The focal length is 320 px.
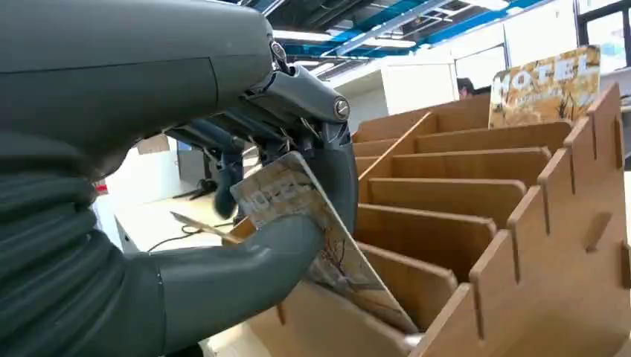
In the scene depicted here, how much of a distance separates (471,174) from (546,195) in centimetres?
4.8

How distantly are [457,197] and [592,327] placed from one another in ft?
0.282

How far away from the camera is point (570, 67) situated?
159mm

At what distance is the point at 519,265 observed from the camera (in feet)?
0.360

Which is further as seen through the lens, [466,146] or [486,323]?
[466,146]

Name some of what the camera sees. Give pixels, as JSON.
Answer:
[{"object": "printed card", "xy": [341, 256]}]

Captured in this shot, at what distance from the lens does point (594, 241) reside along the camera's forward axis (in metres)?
0.142

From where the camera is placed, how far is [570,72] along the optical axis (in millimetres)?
159

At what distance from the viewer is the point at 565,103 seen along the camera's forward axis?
0.159 meters

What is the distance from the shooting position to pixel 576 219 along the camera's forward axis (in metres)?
0.132

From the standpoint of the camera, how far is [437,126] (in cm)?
23.3

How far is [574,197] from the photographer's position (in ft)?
0.427

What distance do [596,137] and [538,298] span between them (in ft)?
0.259

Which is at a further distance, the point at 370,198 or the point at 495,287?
the point at 370,198

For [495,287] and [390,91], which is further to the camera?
[390,91]

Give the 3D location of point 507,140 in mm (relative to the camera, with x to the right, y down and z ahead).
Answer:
(98, -21, 166)

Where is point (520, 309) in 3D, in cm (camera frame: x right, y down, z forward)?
(7.0, 4.5, 11.1)

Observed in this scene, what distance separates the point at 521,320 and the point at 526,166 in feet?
0.217
